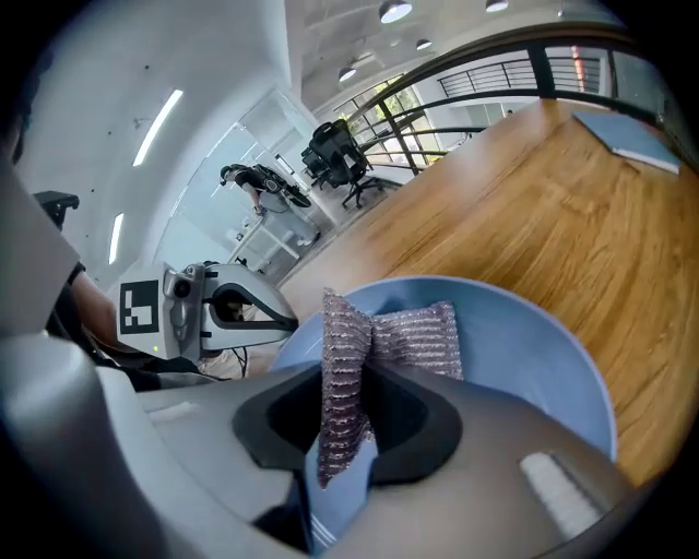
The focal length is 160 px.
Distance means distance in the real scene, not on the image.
The distance from the spot at (x=454, y=211) to the spot at (x=466, y=238) is 0.046 m.
Measured point to point, the spot at (x=275, y=328) and the spot at (x=394, y=423) are 0.126 m apart.
The z-distance from the camera to the spot at (x=328, y=146) is 1.500 m.
Comparing the spot at (x=411, y=247) and the spot at (x=466, y=238), the more distant object is the spot at (x=411, y=247).
Along the camera's viewing axis, the spot at (x=454, y=211) is 0.161 m out.
Between the spot at (x=275, y=328) and the spot at (x=394, y=423), the object deeper in the scene is the spot at (x=275, y=328).
The z-distance from the camera to the spot at (x=228, y=332) is 0.139 m.
